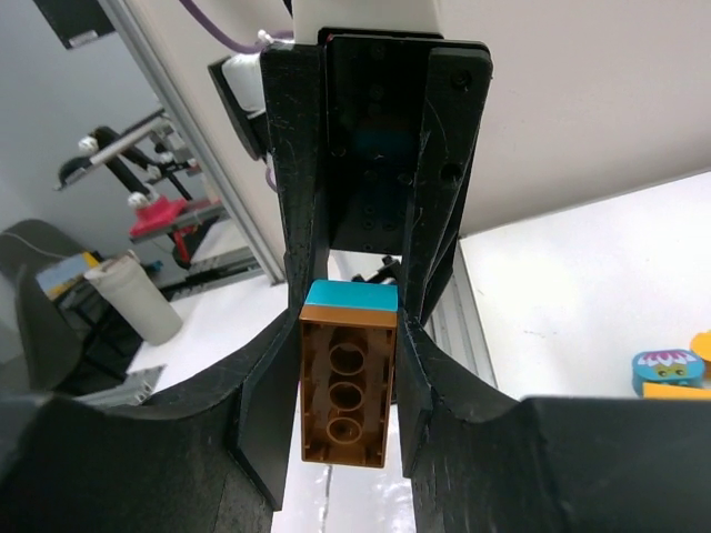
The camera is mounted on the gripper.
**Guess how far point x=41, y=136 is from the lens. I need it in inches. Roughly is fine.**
84 inches

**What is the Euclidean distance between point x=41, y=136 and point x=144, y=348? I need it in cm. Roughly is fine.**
187 centimeters

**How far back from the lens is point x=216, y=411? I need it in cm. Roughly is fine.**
7 centimeters

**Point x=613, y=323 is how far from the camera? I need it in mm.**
546 millimeters

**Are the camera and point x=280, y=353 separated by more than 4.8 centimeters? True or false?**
true

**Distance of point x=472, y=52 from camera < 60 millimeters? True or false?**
false

